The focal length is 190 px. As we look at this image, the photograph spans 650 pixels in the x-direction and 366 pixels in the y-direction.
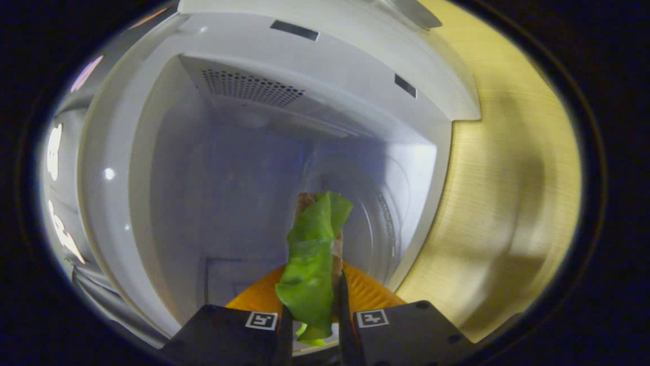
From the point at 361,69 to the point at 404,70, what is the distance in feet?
0.117

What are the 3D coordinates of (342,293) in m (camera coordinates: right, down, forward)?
(0.011, 0.070, 0.084)

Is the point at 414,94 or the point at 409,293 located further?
the point at 409,293

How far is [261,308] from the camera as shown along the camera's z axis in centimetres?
6.7

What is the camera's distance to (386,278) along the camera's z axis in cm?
14.3

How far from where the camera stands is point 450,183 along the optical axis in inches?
5.97

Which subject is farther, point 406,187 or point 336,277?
point 406,187

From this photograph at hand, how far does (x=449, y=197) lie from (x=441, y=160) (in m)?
0.048

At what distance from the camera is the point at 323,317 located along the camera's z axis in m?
0.071

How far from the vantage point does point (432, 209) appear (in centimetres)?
14.3

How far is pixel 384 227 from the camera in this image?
0.159 metres

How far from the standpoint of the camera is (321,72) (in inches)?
2.71

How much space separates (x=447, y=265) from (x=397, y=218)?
84mm

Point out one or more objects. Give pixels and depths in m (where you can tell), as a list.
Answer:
- glass turntable (379, 219)
- food (312, 264): 0.095 m

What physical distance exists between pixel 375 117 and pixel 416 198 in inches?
3.32

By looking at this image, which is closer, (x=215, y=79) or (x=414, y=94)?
(x=215, y=79)

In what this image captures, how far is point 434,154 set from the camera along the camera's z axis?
0.422 ft

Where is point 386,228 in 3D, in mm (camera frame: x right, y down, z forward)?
(58, 48, 158)
